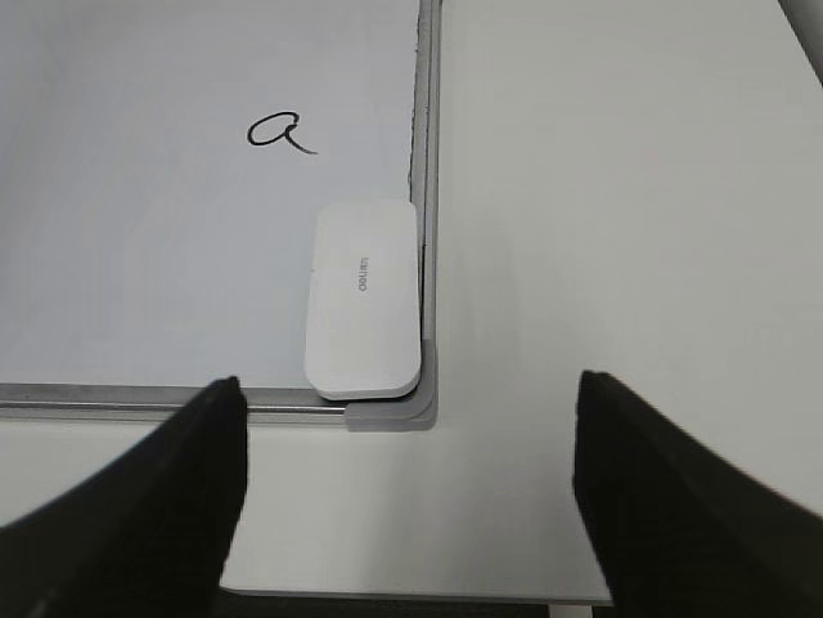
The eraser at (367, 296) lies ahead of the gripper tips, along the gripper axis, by 8.4 inches.
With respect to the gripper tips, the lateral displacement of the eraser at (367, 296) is 0.7 inches left.
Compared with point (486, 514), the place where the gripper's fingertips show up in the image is higher.
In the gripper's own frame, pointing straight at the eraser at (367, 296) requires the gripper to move down.
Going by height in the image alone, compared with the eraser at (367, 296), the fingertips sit lower.
